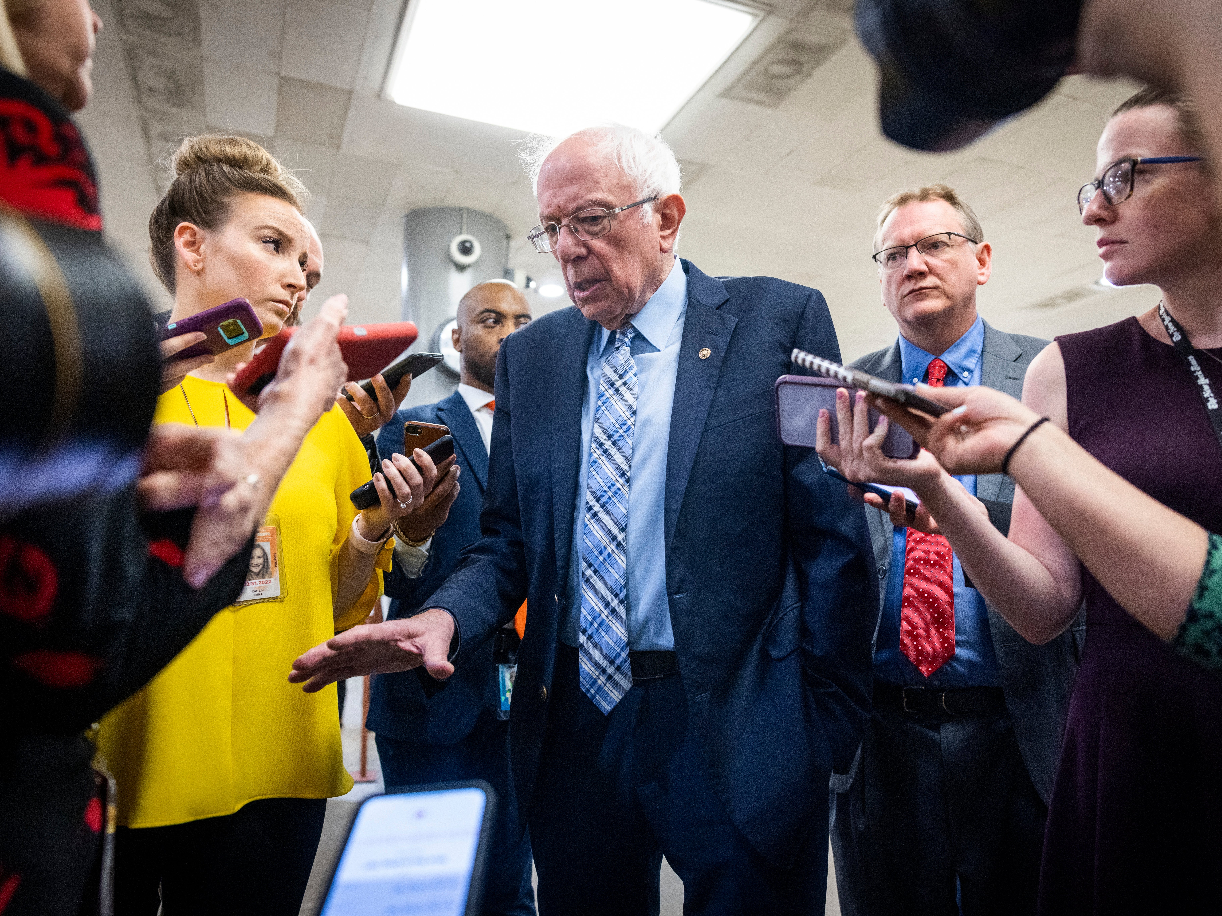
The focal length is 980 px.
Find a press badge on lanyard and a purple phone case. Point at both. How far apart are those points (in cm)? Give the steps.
Press badge on lanyard: at (265, 566), depth ~ 95.2 cm
Purple phone case: at (807, 414), depth ~ 88.2 cm
Gap in the image plane ~ 53.0 cm
Depth gap = 95.2 - 88.2 = 7.0 cm
Total distance = sqrt(gap in the image plane**2 + depth gap**2) = sqrt(53.0**2 + 7.0**2) = 53.5 cm
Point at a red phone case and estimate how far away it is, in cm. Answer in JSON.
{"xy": [352, 346], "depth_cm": 75.6}
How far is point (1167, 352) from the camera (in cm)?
84.4
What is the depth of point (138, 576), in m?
0.532
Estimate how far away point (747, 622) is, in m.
0.934
